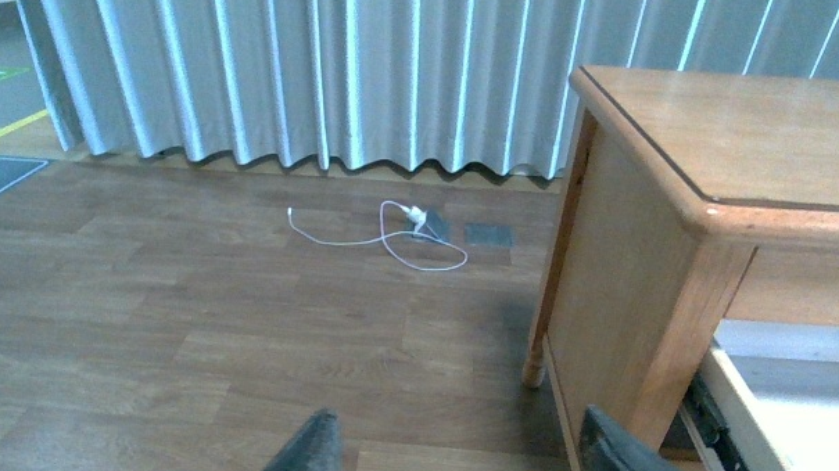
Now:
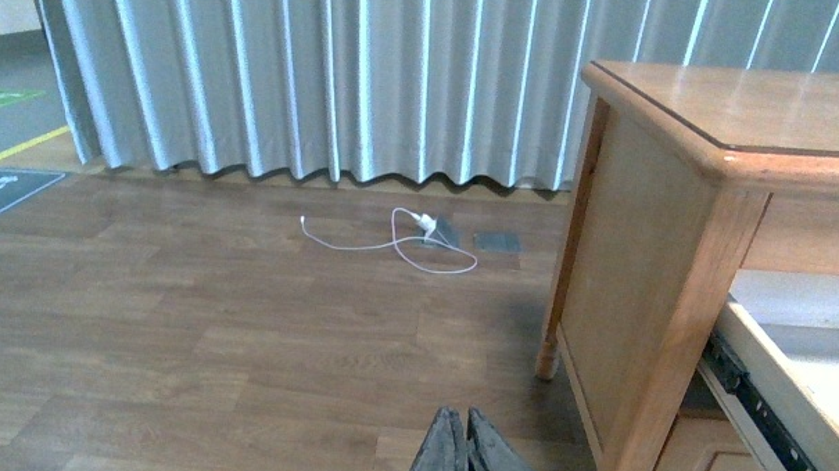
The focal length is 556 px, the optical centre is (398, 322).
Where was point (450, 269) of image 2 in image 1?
[439, 266]
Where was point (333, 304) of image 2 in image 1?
[318, 305]
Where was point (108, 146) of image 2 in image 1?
[91, 132]
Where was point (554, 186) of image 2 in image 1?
[548, 174]
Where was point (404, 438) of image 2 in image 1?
[385, 452]
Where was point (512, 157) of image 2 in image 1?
[506, 144]
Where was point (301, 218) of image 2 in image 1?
[288, 209]
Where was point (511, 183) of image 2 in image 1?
[505, 171]
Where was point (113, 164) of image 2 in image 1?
[96, 150]
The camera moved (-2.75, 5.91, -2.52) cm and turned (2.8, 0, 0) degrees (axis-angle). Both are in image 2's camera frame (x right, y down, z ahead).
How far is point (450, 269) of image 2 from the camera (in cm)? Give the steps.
Same point in image 1: (439, 266)
Lens distortion: small
Without the rotation = (439, 266) rotated by (-2.8, 0, 0) degrees = (439, 293)
Disparity in y = 293 - 269 = 24 px
Pixels from centre = 293 - 322 = -29 px
Depth = (focal length * move down - pixels from centre * move ahead) / disparity = (556 * 5.91 - (-29) * (-2.52)) / 24 = (3285.96 - 73.08) / 24 = 3212.88 / 24 = 133.9 cm
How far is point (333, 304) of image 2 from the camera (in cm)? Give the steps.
Same point in image 1: (318, 305)
Lens distortion: small
Without the rotation = (318, 305) rotated by (-2.8, 0, 0) degrees = (318, 332)
Disparity in y = 332 - 304 = 28 px
Pixels from centre = 332 - 322 = 10 px
Depth = (focal length * move down - pixels from centre * move ahead) / disparity = (556 * 5.91 - 10 * (-2.52)) / 28 = (3285.96 - (-25.2)) / 28 = 3311.16 / 28 = 118.3 cm
